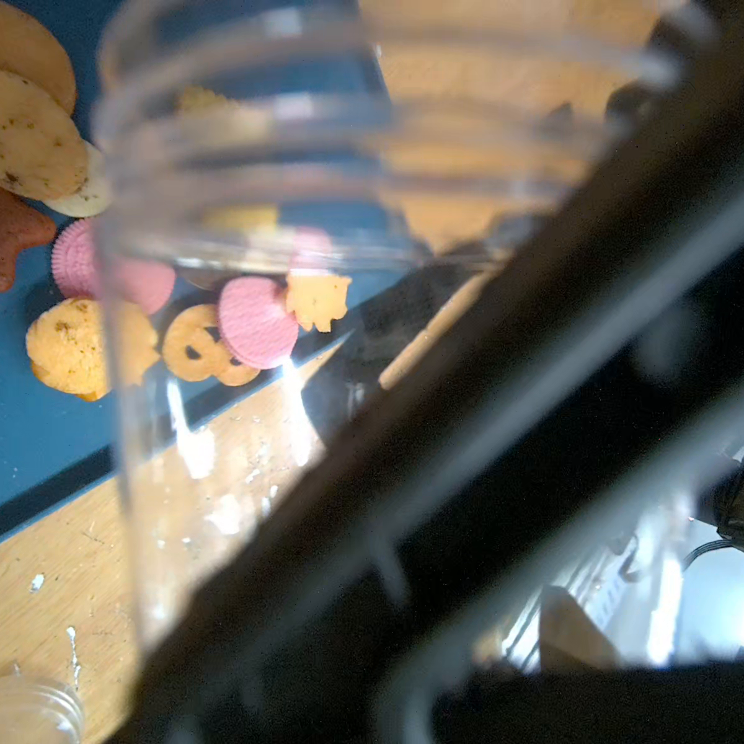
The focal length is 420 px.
- Does moving the gripper forward 20 cm result in the fingertips stopping short of the orange cookie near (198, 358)? (yes/no)
- no
- Would moving the gripper to the right take it toward the orange cookie? (yes/no)
- no
